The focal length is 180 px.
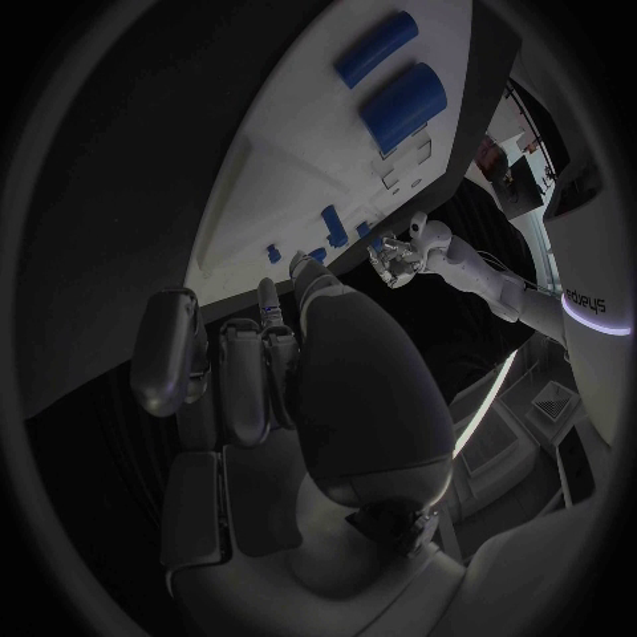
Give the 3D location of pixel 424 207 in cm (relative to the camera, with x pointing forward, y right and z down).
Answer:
(48.5, 36.7, -29.3)

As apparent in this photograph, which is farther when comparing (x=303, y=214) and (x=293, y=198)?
(x=303, y=214)

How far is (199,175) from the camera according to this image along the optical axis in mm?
90

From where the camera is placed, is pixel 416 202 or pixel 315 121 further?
pixel 416 202

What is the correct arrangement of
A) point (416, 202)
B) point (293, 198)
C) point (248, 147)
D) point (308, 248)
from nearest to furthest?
point (248, 147)
point (293, 198)
point (308, 248)
point (416, 202)

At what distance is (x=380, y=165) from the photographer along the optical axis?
0.16m

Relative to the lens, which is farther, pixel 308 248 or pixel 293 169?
pixel 308 248

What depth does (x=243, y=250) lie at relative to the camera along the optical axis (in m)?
0.16

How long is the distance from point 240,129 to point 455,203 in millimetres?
1503

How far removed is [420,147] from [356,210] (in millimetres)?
132

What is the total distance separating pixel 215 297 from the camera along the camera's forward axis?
0.25 metres

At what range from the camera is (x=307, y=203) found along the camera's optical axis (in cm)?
15.9

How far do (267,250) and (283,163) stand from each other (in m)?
0.10

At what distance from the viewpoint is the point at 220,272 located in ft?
0.66

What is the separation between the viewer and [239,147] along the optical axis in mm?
84

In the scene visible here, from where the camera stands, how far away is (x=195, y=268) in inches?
6.38

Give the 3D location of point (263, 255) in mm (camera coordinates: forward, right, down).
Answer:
(200, -60, -58)

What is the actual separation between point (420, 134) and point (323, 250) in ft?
0.79

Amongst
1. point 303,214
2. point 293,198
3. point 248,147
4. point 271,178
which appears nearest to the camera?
point 248,147

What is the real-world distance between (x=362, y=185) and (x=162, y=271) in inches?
9.65

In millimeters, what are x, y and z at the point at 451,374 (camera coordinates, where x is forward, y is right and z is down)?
(980, 943, 317)

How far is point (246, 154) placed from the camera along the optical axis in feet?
0.27

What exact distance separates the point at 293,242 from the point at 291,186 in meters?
0.09
